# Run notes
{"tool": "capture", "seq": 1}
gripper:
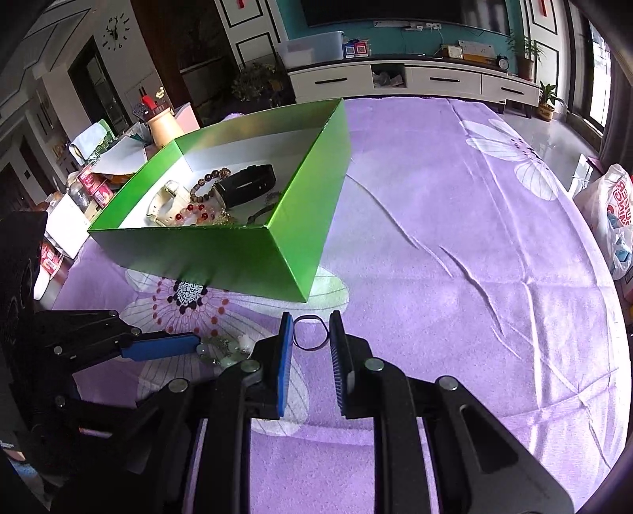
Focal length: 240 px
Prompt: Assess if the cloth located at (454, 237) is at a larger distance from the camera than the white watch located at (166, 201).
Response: No

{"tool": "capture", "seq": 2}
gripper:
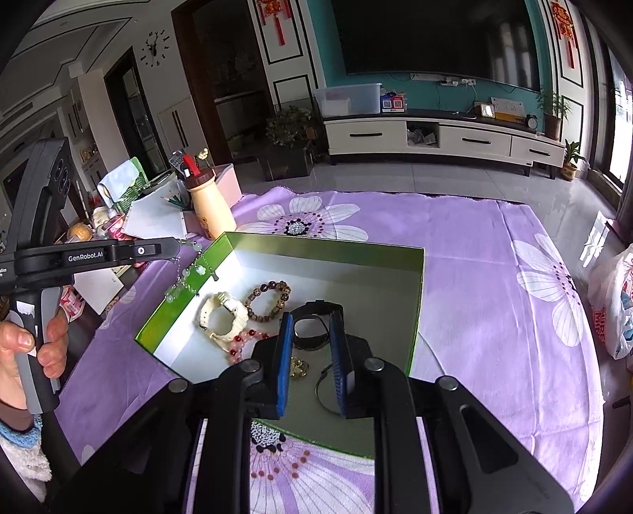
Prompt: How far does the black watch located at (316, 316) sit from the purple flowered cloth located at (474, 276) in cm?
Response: Just about 22.1 cm.

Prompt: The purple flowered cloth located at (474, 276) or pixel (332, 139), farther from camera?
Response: Pixel (332, 139) is further away.

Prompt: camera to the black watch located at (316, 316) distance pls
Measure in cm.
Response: Depth: 28.5 cm.

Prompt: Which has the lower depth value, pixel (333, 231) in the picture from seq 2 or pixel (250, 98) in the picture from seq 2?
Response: Pixel (333, 231) in the picture from seq 2, by the look of it.

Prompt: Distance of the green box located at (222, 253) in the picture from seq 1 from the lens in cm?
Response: I'd say 13.7 cm.

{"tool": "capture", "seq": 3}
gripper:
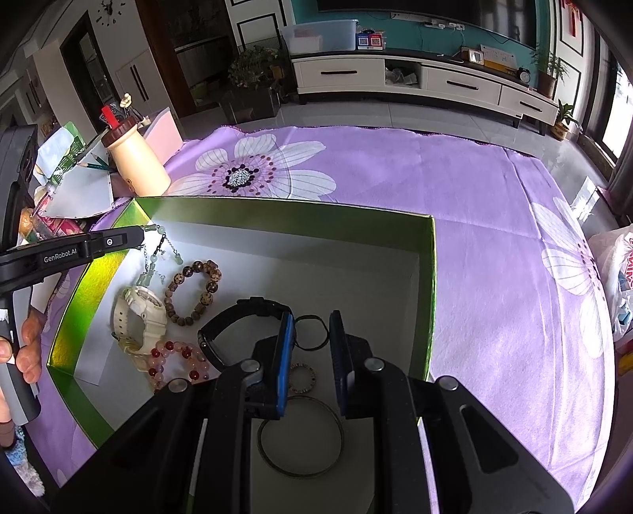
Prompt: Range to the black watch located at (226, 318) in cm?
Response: Its depth is about 17.4 cm.

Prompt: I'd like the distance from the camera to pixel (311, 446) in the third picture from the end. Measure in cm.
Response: It's roughly 10.5 cm from the lens.

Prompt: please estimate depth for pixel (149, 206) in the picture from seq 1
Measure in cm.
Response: 28.0 cm.

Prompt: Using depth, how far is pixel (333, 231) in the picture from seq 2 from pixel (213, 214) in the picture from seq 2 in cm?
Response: Best guess: 23.4 cm.

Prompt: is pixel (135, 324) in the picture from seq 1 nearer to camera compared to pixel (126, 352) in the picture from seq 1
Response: No

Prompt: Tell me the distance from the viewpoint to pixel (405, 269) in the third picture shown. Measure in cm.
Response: 17.2 cm.

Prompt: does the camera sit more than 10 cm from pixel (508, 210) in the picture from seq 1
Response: Yes

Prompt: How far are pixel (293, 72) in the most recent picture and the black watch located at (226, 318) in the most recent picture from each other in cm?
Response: ~175.2 cm

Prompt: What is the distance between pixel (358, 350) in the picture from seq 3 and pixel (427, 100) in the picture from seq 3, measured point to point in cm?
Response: It's about 179.4 cm.

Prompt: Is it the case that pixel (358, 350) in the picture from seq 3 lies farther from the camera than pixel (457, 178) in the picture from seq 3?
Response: No

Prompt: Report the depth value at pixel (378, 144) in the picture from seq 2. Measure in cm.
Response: It's 160.4 cm away.

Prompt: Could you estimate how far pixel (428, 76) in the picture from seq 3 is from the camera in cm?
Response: It's 110.3 cm away.

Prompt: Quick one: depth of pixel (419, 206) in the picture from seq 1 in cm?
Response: About 19.8 cm.

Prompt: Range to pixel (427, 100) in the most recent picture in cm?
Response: Maybe 127.7 cm.

